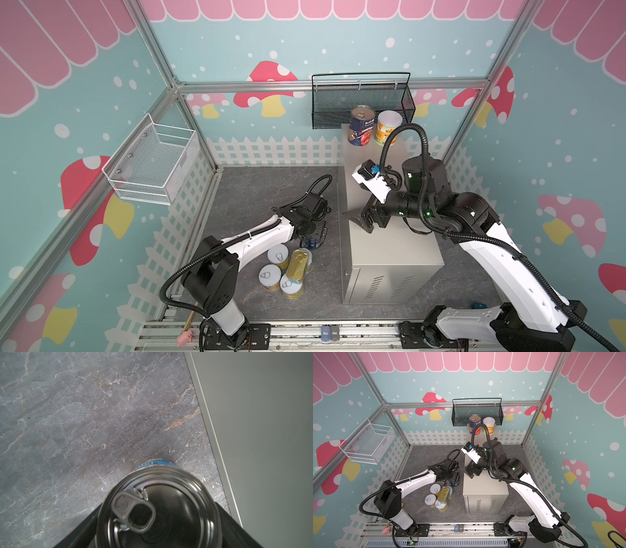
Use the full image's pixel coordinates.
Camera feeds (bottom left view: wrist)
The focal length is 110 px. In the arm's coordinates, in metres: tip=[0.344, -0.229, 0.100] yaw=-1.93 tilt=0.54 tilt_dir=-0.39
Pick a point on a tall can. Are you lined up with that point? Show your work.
Tall can: at (159, 505)
Spot straight below the gripper: (157, 509)
Error right in the picture ≈ 0.001 m
Error up in the picture ≈ 0.010 m
Picture right, in the arm's axes = (cos(yaw), sin(yaw)) = (cos(-1.93), sin(-1.93)) = (-0.352, -0.936)
Picture up, in the arm's axes = (-sin(yaw), cos(yaw)) = (0.936, -0.352)
Move = error right × picture right + error up × picture up = 0.001 × (-0.352, -0.936) + 0.010 × (0.936, -0.352) = (0.009, -0.004) m
Goal = tip + move = (0.344, -0.229) + (0.009, -0.004) = (0.353, -0.233) m
Distance to move = √(0.009² + (-0.004)²) = 0.010 m
Lined up (within 0.02 m)? 0.010 < 0.02, so yes
